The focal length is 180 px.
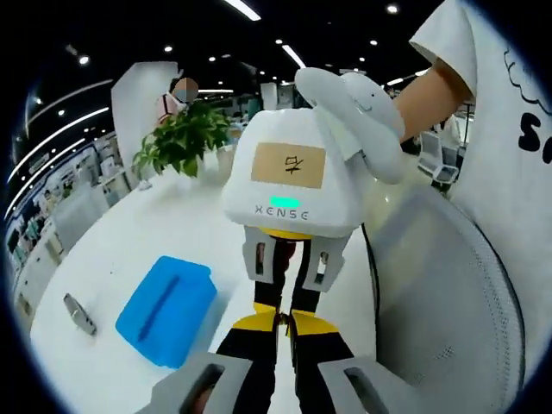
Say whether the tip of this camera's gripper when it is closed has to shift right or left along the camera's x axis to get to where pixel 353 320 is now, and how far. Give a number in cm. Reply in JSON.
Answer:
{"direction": "right", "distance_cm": 9.3}

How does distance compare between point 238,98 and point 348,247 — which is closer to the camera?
point 348,247

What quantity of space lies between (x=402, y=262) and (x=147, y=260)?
0.531 meters

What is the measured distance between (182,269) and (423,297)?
38.8cm

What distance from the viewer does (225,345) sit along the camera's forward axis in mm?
66

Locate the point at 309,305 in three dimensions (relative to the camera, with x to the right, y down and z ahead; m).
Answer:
(0.020, 0.069, 0.141)

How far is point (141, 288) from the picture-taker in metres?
0.220

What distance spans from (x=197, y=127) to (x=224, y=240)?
1.317ft

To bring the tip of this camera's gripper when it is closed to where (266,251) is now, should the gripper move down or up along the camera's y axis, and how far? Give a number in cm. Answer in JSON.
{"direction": "up", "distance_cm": 3.7}

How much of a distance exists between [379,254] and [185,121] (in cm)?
66.7

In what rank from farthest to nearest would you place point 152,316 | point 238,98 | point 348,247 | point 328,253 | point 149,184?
1. point 238,98
2. point 149,184
3. point 348,247
4. point 152,316
5. point 328,253

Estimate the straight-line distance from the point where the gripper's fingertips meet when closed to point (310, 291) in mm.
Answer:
29

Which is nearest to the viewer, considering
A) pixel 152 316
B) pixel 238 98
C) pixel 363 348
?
pixel 363 348

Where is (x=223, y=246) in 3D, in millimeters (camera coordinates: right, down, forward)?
(-132, 50, 371)

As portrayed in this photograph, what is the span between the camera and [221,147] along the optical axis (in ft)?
1.806

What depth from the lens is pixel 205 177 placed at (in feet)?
2.411

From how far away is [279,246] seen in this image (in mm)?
138

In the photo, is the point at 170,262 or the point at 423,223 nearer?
the point at 423,223

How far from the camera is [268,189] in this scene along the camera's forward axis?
0.065 metres

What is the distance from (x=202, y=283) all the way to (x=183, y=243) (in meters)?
0.193

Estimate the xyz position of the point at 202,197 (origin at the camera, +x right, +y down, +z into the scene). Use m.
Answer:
(-0.287, -0.089, 0.577)

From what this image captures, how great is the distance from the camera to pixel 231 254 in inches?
13.82

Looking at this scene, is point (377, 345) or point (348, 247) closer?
point (377, 345)

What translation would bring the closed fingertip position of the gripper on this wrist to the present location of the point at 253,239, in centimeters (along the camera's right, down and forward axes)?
(-2.8, -4.6, 1.9)

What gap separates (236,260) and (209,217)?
0.195 m

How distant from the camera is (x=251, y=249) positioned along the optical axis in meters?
0.137

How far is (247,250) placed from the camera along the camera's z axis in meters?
0.138
